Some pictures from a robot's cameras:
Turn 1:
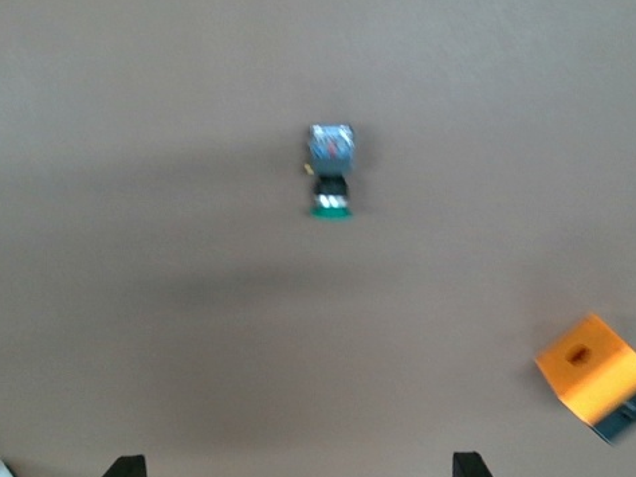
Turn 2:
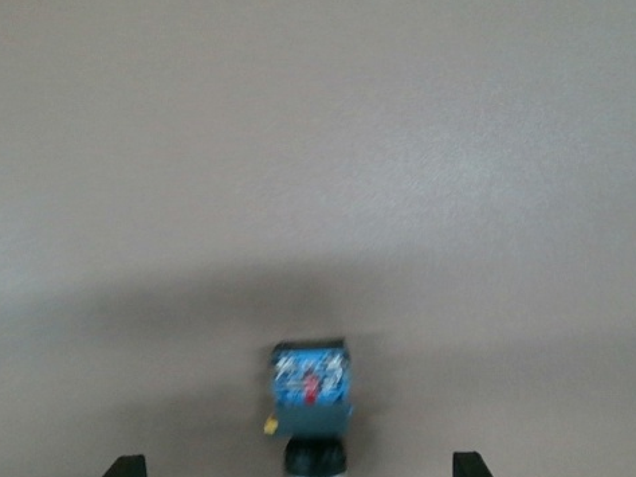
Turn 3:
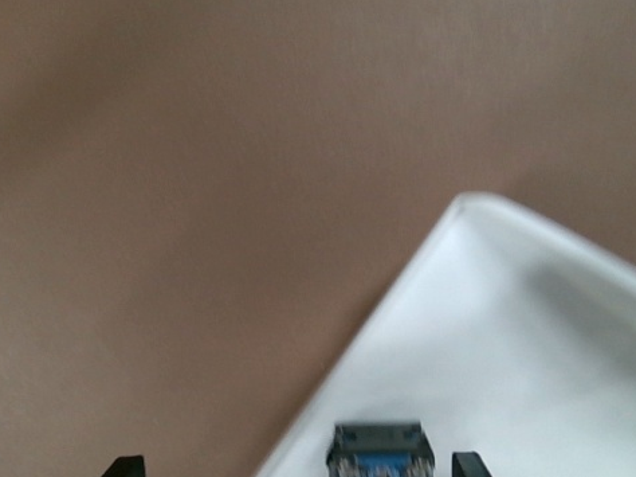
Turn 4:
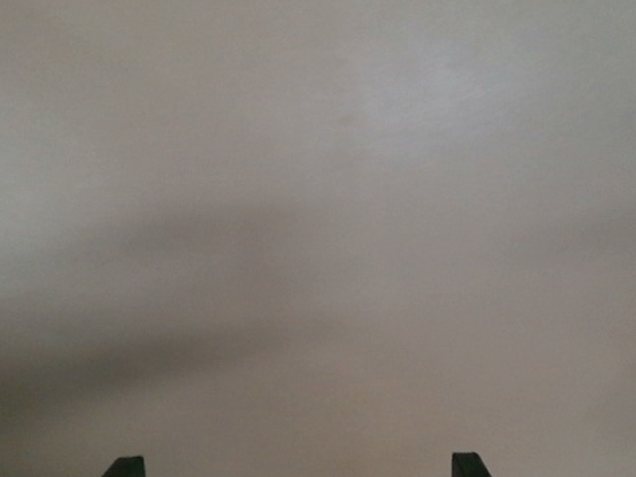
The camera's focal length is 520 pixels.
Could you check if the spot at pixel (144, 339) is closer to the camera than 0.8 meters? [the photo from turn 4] Yep.
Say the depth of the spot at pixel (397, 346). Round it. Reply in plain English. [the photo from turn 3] I'd say 0.26 meters.
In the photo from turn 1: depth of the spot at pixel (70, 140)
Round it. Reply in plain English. The spot at pixel (70, 140) sits about 0.47 meters away.
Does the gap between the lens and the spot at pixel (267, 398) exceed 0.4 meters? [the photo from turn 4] Yep.
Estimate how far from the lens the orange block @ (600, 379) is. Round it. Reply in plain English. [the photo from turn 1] I'd estimate 0.42 meters.
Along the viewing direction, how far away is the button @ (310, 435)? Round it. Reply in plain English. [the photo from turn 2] Around 0.23 meters.
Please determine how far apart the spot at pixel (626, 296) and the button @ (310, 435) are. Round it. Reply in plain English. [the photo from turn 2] About 0.16 meters.
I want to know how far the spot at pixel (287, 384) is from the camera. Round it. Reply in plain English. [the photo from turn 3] About 0.27 meters.
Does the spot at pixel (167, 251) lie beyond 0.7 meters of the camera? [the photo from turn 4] Nope.
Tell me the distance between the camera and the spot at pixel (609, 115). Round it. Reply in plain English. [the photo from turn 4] It's roughly 0.45 meters from the lens.
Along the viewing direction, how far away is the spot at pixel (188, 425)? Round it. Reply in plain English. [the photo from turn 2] It's roughly 0.25 meters from the lens.
